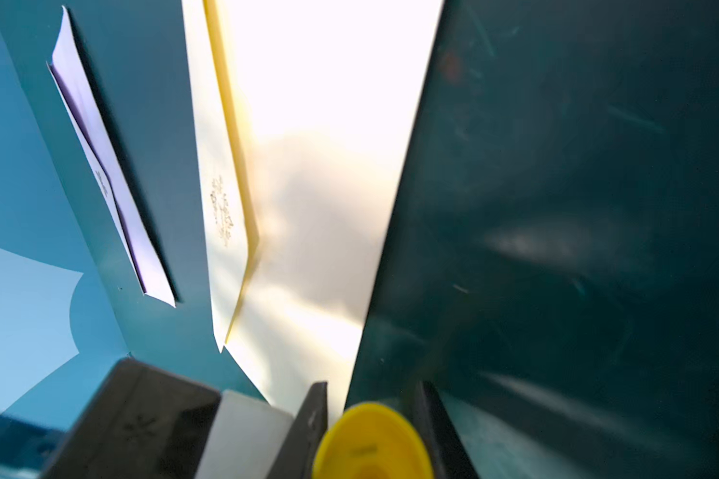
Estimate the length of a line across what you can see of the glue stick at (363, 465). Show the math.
Physical span: about 2.5 cm
Edges: (313, 465), (431, 465)
Span in the image = 431 - 313 = 118 px
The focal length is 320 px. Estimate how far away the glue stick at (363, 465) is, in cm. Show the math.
Depth = focal length * physical span / span in the image = 320 * 2.5 / 118 = 6.8 cm
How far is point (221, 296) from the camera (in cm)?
19.4
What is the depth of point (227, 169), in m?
0.141
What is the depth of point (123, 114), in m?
0.220
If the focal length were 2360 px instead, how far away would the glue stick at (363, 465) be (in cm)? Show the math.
Depth = focal length * physical span / span in the image = 2360 * 2.5 / 118 = 50.0 cm
